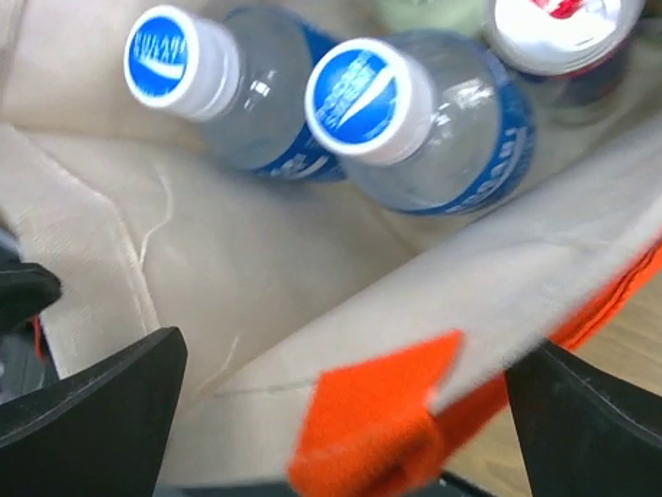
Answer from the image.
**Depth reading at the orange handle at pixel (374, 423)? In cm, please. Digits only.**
11.7

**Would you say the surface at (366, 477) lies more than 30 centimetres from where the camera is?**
no

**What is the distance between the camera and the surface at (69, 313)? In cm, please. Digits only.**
14.2

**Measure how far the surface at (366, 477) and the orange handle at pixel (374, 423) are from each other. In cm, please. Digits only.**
1.1

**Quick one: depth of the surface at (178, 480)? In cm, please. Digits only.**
14.3

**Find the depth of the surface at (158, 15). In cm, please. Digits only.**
17.5

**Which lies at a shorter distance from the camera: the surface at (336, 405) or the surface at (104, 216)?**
surface at (336, 405)

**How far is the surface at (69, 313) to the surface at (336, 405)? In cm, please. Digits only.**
7.0

